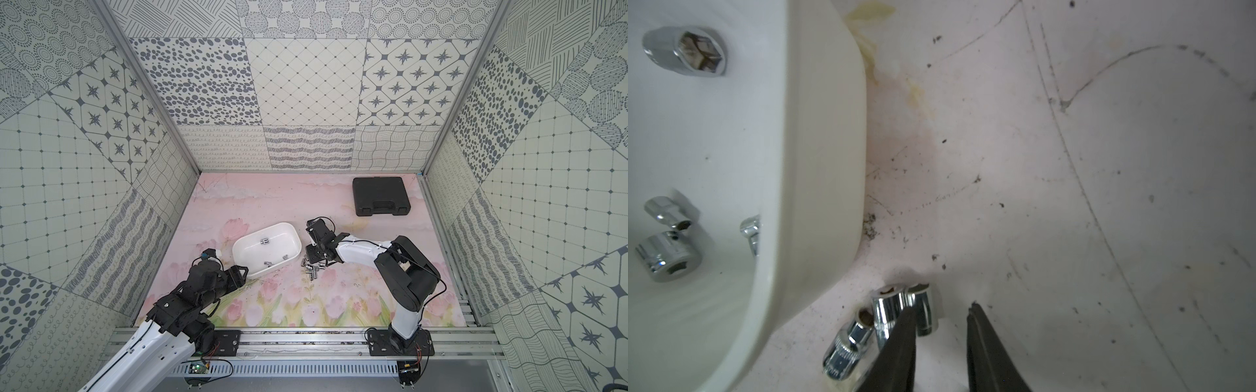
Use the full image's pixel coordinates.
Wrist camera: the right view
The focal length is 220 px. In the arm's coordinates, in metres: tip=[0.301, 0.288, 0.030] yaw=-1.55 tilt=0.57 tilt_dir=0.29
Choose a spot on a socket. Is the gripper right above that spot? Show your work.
Socket: pixel (921, 311)
Where the gripper would land: (945, 302)
Gap right in the picture ≈ -0.010 m
Gap up in the picture ≈ -0.001 m
Picture right, in the arm's axes = (cos(yaw), sin(yaw)) = (cos(-1.55), sin(-1.55)) = (0.021, -1.000)
Picture up, in the arm's axes = (-sin(yaw), cos(yaw)) = (1.000, 0.021)
Move = gap right * picture right + gap up * picture up = -0.010 * (0.021, -1.000) + (-0.001) * (1.000, 0.021) = (-0.001, 0.010) m
Target = tip + move = (0.301, 0.288) + (-0.001, 0.010) = (0.300, 0.298) m
Distance to move = sqrt((-0.001)^2 + 0.010^2) = 0.010 m
Lined up (within 0.02 m)? 0.010 < 0.02, so yes
